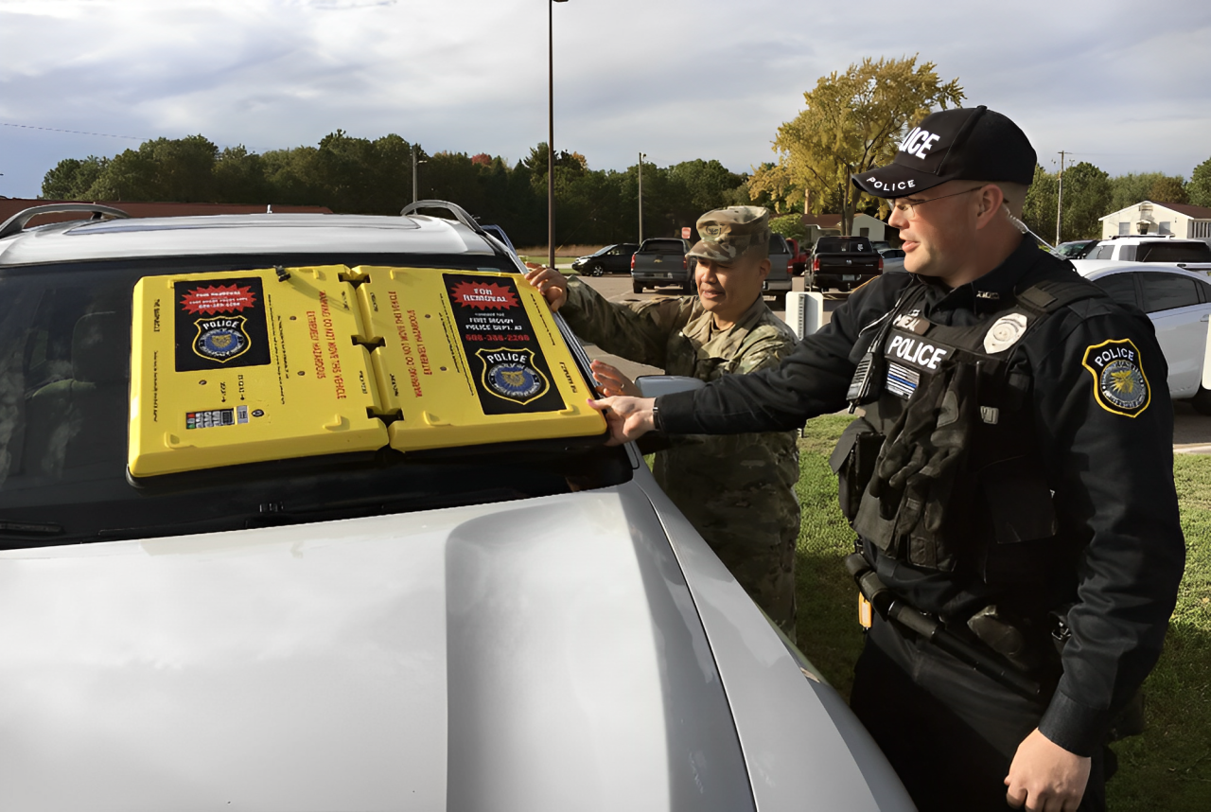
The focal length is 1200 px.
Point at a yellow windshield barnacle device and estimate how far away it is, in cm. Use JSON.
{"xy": [342, 363], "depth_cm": 205.9}
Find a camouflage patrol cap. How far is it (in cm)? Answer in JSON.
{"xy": [731, 234], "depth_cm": 267.5}
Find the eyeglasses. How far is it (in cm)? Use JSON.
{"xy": [912, 203], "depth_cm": 192.4}
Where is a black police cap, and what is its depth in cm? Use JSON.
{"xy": [954, 155], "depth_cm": 186.0}
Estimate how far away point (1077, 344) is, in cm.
173.0
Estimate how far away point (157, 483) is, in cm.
187.2
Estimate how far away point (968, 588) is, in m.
1.86
